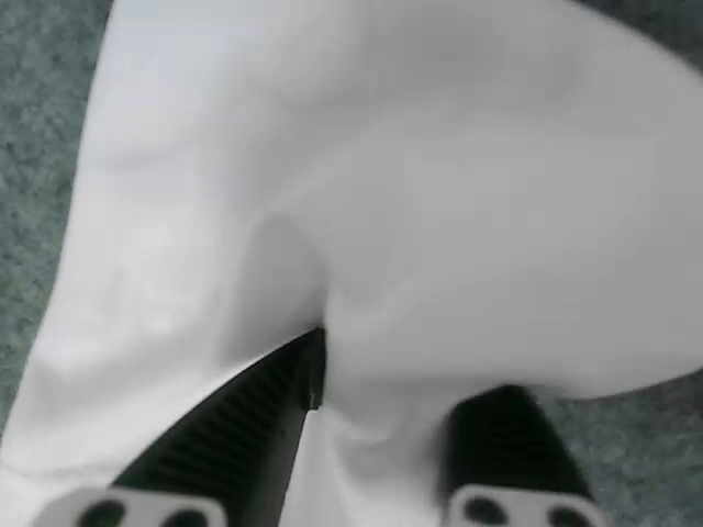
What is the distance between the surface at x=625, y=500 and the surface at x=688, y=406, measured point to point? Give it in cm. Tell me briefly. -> Estimated: 3.0 centimeters.
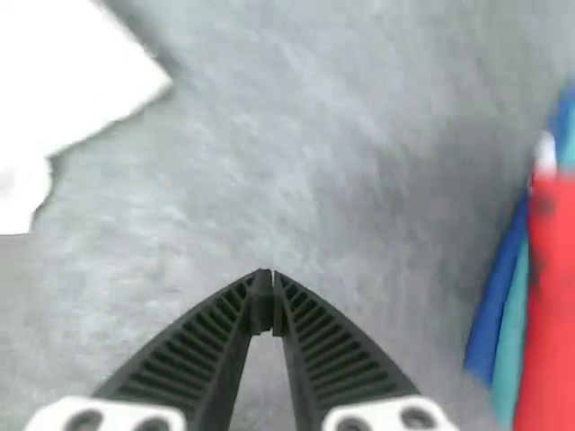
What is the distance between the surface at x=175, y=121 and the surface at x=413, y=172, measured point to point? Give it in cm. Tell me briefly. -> Estimated: 12.1 centimeters.
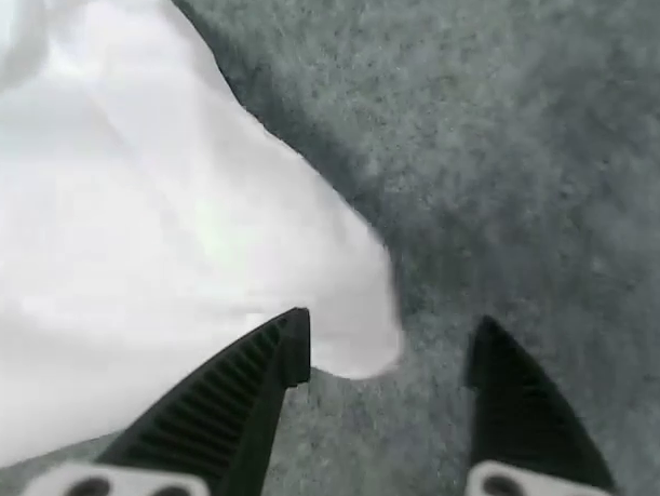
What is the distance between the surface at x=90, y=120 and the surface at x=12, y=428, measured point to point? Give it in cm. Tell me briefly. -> Estimated: 11.3 centimeters.
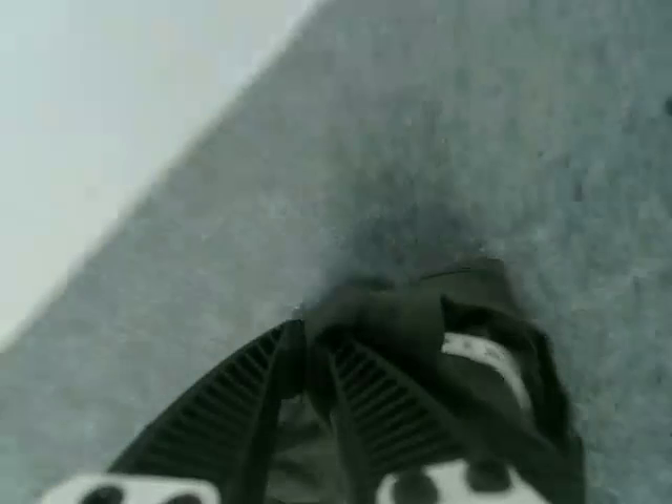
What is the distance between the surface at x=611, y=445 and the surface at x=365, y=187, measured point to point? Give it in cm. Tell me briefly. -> Estimated: 21.8 centimeters.
